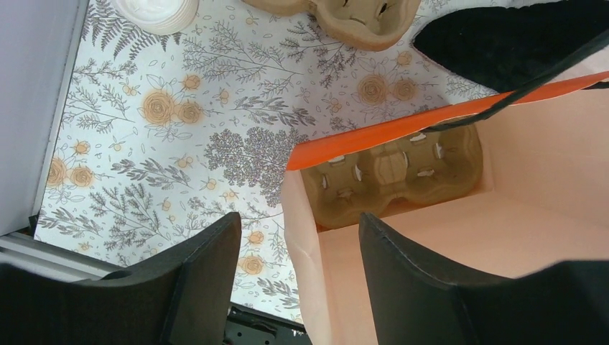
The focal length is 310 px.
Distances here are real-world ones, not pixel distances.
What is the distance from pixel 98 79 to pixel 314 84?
0.28 meters

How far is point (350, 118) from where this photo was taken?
0.40 m

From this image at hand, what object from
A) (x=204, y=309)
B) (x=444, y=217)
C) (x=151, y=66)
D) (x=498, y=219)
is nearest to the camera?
(x=204, y=309)

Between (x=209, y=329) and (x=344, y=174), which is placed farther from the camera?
(x=344, y=174)

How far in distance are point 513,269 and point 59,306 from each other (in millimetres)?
276

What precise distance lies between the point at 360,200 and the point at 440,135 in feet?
0.44

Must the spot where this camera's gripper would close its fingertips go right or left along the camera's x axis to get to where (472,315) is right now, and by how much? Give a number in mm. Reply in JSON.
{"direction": "right", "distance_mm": 31}

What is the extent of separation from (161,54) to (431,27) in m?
0.34

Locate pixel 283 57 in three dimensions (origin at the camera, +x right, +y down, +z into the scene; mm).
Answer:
(-29, -152, 395)

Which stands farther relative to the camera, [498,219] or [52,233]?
[52,233]

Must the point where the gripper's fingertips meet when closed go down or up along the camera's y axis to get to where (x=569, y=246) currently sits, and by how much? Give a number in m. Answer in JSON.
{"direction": "down", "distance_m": 0.036}

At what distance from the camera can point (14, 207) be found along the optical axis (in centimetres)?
42.4

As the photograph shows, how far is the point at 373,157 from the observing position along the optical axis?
374 millimetres

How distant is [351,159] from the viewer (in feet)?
1.31

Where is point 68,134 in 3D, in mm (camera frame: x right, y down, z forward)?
(-317, -56, 407)

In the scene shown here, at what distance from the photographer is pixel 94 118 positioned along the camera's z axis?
40.5 centimetres

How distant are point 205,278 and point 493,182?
0.37m

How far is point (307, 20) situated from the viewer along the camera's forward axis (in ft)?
1.28

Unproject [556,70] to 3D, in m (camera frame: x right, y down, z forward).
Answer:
(0.242, -0.101, 0.295)

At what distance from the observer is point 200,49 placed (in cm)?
39.4

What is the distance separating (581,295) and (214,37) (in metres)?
0.43

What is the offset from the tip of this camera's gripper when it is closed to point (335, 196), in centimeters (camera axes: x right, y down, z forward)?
(4.1, 0.8, 25.5)

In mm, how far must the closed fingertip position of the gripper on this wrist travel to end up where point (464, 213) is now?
258

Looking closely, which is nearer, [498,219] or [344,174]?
[498,219]

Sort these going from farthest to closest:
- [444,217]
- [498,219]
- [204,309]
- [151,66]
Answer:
[151,66]
[444,217]
[498,219]
[204,309]

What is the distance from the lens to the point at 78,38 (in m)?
0.40

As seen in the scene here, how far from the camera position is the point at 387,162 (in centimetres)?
36.4
